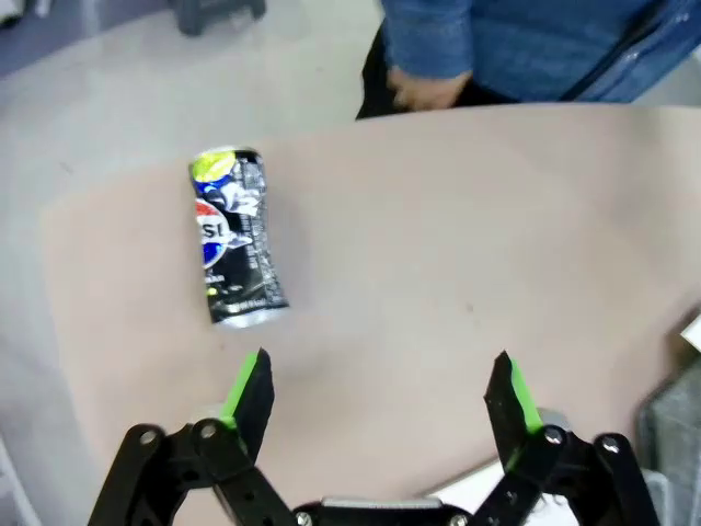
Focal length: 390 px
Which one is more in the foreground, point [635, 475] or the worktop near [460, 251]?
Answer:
It looks like point [635, 475] is nearer.
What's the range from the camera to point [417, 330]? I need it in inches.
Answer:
Depth: 10in.
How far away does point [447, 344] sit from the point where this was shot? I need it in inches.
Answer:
11in or so.
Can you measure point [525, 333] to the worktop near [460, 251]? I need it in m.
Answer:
Close to 0.08m.
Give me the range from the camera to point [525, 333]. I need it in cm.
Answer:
Roughly 28cm from the viewpoint.
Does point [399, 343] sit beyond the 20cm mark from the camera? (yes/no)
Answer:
Yes
